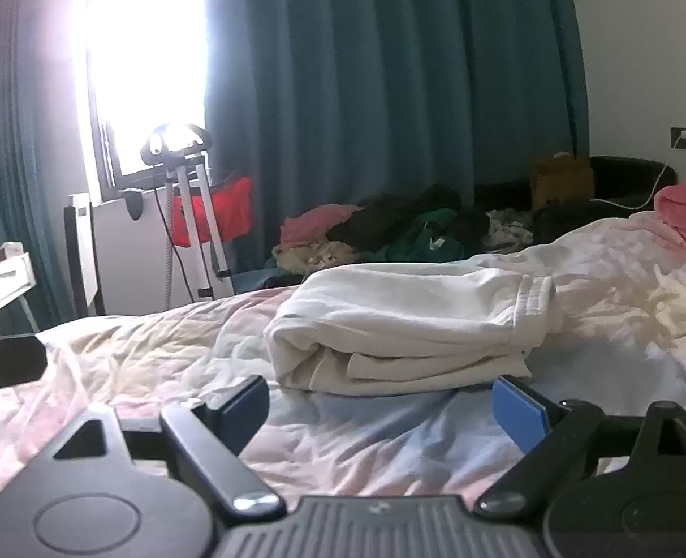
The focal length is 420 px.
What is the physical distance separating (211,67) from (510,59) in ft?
4.329

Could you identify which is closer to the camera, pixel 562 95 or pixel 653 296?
pixel 653 296

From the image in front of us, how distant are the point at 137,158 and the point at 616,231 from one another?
1.935 meters

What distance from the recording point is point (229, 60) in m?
1.555

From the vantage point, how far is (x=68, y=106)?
1609 millimetres

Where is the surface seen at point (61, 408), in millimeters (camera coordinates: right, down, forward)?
(-411, 180, 487)

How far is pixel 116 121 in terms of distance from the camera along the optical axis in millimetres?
1719

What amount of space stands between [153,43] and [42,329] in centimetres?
146.4

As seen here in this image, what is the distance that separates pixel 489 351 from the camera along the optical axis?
435 mm

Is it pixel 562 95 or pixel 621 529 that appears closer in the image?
pixel 621 529

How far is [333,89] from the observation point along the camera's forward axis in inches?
63.34

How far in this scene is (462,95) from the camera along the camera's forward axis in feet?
5.404

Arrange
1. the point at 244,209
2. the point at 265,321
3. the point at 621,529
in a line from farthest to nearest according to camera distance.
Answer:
1. the point at 244,209
2. the point at 265,321
3. the point at 621,529

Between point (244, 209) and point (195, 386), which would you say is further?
point (244, 209)

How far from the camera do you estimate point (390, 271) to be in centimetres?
57.7

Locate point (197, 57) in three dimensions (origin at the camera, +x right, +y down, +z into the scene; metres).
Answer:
(-0.680, -1.001, 1.647)

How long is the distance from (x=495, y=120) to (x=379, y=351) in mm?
1599

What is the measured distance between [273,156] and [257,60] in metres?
0.424

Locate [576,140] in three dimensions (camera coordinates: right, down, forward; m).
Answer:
(1.127, -0.697, 1.756)

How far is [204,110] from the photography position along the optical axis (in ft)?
5.215

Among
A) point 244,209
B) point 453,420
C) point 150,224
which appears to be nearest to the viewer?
point 453,420

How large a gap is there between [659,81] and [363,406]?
70.52 inches

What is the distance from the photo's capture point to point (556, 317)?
17.18 inches
